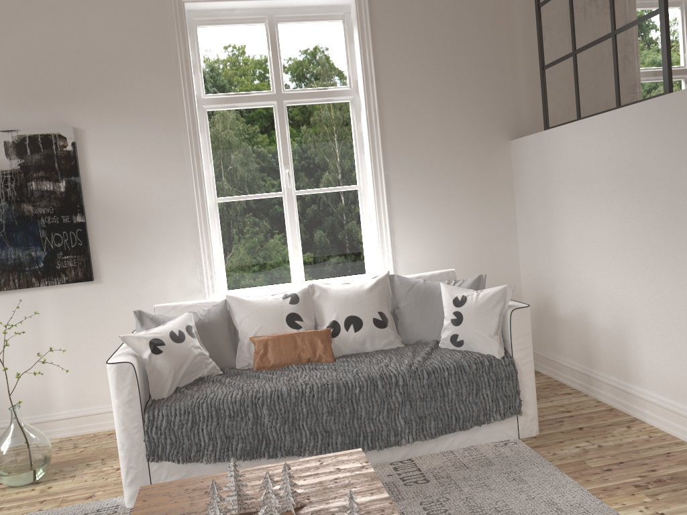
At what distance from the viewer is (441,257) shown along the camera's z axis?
3947mm

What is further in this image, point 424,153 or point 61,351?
point 424,153

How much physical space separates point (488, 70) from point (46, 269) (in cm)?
302

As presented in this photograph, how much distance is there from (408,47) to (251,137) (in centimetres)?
117

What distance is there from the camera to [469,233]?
3.98m

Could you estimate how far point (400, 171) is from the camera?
3862mm

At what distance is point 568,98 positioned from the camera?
3489 millimetres

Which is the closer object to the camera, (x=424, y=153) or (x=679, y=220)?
(x=679, y=220)

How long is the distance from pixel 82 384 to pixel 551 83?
338 cm

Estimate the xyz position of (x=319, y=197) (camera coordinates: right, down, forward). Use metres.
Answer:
(-0.16, -0.40, 3.98)

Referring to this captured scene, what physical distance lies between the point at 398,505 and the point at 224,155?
8.00 feet

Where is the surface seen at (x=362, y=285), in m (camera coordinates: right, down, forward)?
(0.10, 0.15, 3.20)

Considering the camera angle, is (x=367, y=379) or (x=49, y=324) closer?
(x=367, y=379)

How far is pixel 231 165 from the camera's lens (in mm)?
3864

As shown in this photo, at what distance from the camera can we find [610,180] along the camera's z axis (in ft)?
9.87

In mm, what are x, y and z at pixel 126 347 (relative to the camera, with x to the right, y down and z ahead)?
(-1007, 419, 2761)

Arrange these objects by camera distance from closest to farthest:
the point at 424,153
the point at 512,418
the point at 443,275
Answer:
1. the point at 512,418
2. the point at 443,275
3. the point at 424,153

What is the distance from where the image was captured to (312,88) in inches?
154

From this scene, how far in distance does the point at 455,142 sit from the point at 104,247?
2.30m

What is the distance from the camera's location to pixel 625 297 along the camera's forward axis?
2989 mm

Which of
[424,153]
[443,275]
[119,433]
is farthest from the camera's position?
[424,153]

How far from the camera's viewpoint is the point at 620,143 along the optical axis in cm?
290

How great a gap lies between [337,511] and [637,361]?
1929 mm
